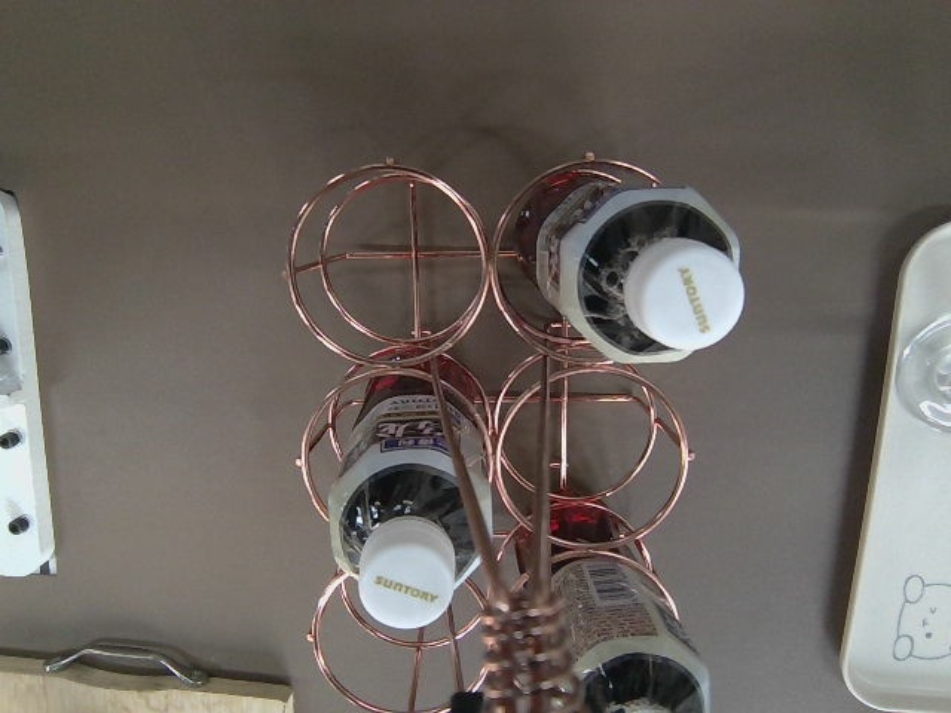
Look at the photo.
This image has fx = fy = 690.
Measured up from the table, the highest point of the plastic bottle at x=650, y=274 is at 21 centimetres.
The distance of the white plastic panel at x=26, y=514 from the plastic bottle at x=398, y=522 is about 36 centimetres.
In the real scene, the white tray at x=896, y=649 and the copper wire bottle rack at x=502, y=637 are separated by 42 centimetres, point to point.
